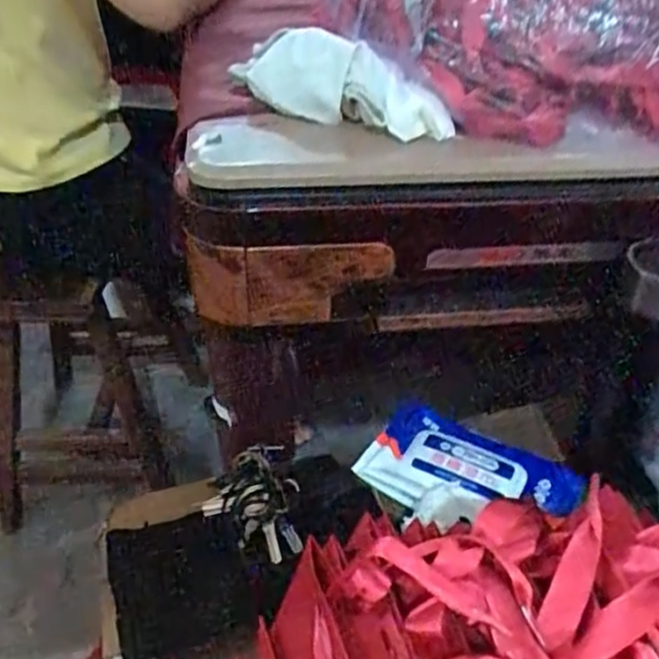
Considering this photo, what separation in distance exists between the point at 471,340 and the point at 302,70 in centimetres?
23.6

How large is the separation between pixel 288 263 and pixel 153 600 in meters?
0.256

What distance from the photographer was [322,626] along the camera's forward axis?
346 millimetres

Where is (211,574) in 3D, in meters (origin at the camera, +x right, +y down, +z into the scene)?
(-0.085, 0.175, 0.483)

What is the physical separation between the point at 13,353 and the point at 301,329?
977 mm

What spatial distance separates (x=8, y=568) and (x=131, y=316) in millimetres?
438

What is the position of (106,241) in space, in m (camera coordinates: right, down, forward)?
(-0.334, -0.132, 1.010)

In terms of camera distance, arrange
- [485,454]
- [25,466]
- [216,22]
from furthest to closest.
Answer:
1. [25,466]
2. [216,22]
3. [485,454]

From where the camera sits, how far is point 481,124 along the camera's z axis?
45.2 centimetres

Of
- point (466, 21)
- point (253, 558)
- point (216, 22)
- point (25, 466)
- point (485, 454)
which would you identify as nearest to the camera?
point (466, 21)

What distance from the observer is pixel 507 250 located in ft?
1.562

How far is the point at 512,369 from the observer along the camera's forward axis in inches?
21.23

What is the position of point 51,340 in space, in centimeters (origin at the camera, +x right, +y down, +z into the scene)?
(-51.5, 2.0, 124.8)

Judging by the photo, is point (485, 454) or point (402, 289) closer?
point (402, 289)

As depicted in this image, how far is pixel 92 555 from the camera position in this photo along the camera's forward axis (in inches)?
39.49

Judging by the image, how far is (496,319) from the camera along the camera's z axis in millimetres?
516

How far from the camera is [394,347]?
53.5 centimetres

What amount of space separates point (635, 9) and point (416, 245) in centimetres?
19.4

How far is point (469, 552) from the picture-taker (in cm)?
33.9

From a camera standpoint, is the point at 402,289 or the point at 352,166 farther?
the point at 402,289

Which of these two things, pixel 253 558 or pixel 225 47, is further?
pixel 225 47

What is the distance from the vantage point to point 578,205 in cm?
46.3

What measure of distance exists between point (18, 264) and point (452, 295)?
855 millimetres
